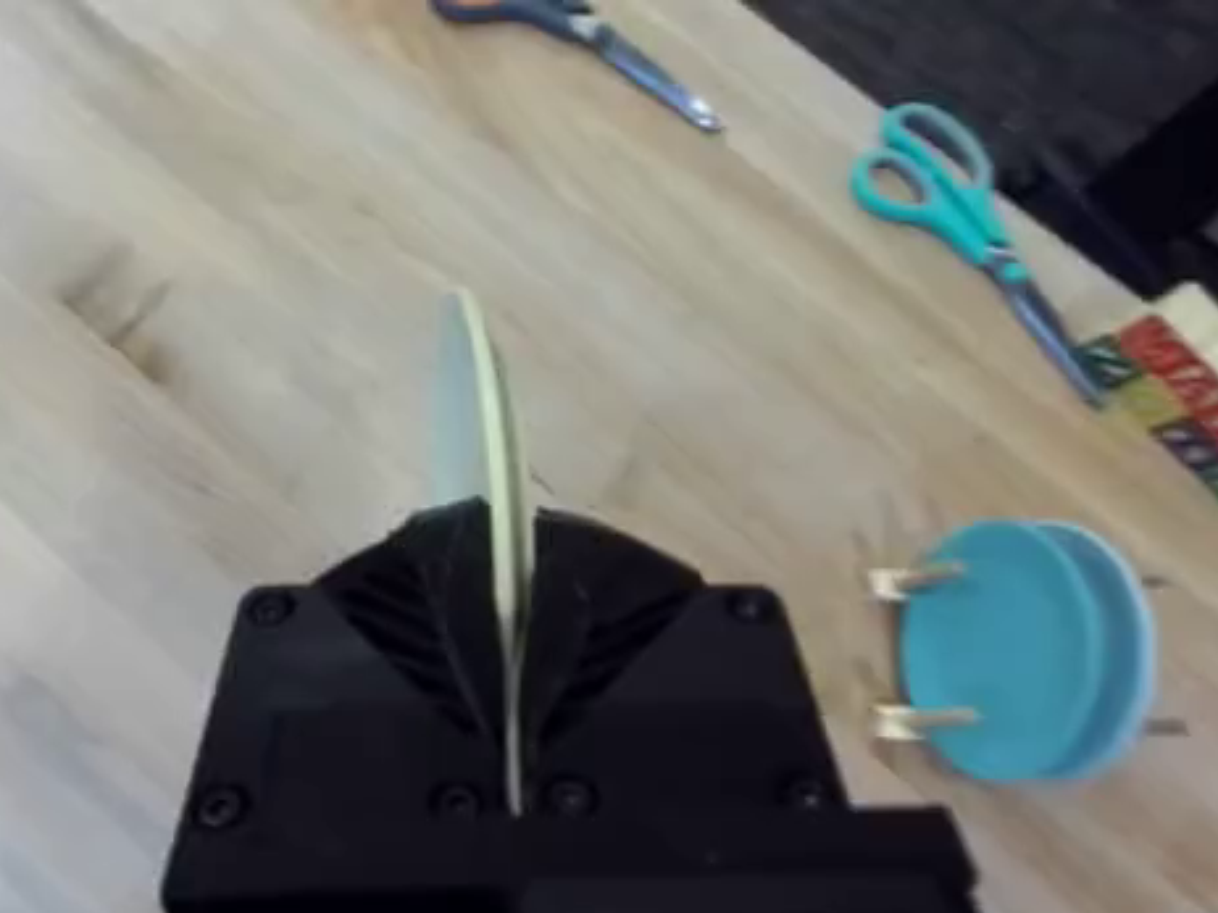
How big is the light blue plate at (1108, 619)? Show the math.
True span ≈ 11.0 cm
Edge pixels: (994, 523), (1056, 779)
Apparent span = √((1056 - 994)² + (779 - 523)²) = 263 px
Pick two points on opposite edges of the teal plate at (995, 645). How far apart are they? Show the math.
True span ≈ 11.2 cm
Edge pixels: (1002, 522), (1002, 780)
Apparent span = 780 - 522 = 258 px
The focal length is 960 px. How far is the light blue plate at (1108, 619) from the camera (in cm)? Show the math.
Distance = focal length · true span / apparent span = 960 · 11.0 / 263 = 40.2 cm
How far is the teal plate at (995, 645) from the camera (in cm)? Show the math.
Distance = focal length · true span / apparent span = 960 · 11.2 / 258 = 41.7 cm
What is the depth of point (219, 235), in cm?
51.8
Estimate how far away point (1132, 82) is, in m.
1.715
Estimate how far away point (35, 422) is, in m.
0.481
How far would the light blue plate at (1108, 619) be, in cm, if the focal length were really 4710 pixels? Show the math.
Distance = focal length · true span / apparent span = 4710 · 11.0 / 263 = 197.0 cm
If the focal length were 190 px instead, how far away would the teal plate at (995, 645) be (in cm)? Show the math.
Distance = focal length · true span / apparent span = 190 · 11.2 / 258 = 8.2 cm
